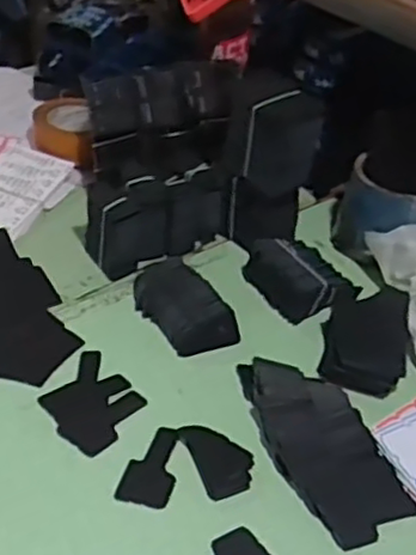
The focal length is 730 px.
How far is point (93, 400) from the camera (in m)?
0.71
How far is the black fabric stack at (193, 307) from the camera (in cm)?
80.1
